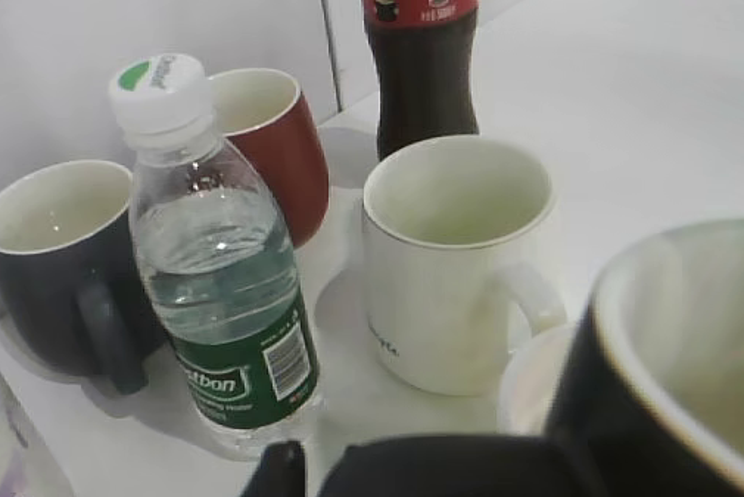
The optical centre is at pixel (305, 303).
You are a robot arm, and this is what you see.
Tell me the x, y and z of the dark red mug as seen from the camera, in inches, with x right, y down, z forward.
(-1.0, -4.5, 17.3)
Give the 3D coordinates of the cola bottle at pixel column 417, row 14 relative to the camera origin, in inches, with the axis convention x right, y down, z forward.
(2.3, -5.8, 14.7)
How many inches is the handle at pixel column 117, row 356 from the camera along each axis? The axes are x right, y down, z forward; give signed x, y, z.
(-3.3, 0.9, 12.8)
